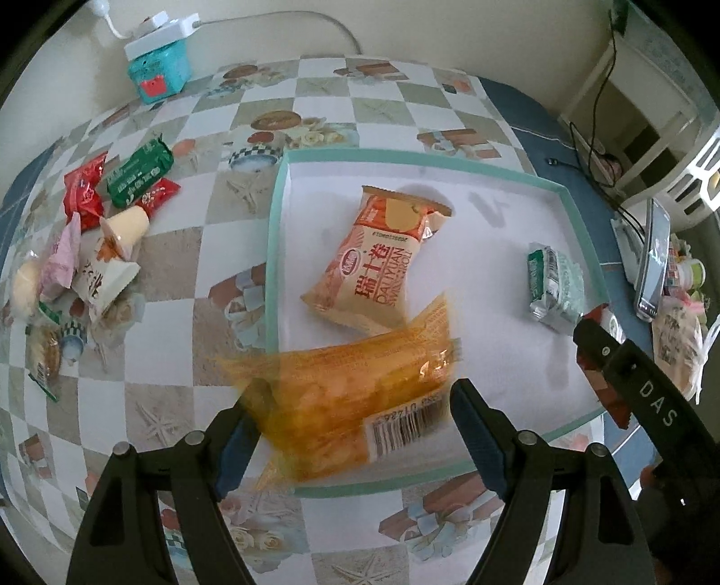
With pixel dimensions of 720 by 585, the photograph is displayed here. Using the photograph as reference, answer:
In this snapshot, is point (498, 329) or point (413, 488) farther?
point (498, 329)

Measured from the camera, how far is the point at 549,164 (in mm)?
276

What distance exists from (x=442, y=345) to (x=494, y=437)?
46 mm

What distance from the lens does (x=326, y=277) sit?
6.19 inches

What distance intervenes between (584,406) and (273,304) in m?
0.281

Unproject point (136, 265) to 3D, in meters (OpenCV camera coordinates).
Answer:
(-0.176, -0.035, 0.164)

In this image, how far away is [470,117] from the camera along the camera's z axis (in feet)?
0.902

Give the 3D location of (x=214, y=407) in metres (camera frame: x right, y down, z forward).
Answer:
(-0.095, 0.064, 0.156)

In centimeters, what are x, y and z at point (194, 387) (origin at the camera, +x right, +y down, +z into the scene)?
(-11.1, 5.2, 15.7)

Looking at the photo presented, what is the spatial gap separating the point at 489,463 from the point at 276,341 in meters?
0.123

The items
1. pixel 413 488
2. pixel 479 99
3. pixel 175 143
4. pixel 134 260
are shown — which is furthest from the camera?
pixel 479 99

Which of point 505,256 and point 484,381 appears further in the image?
point 505,256

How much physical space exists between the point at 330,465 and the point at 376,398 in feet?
0.103

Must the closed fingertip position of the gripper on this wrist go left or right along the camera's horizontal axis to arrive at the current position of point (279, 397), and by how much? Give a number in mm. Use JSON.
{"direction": "left", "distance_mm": 27}

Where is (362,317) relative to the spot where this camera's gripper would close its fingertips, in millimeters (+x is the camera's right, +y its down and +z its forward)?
(2, -30, 25)

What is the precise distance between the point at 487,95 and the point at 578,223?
269 millimetres

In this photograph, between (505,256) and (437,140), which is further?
(437,140)

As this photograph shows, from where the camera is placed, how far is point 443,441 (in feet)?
0.543

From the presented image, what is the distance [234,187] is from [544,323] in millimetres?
291

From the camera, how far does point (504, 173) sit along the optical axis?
0.217 m

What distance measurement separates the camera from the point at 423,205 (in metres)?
0.172

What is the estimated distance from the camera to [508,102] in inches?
12.46

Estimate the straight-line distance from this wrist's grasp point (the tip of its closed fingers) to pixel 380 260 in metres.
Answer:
0.068

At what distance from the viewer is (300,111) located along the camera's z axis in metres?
0.240

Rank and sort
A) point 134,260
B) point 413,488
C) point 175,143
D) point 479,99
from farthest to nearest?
point 479,99 > point 175,143 > point 134,260 > point 413,488

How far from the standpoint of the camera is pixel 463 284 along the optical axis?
0.199m

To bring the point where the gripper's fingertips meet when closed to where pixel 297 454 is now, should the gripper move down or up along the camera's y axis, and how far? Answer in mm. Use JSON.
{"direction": "down", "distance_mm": 18}
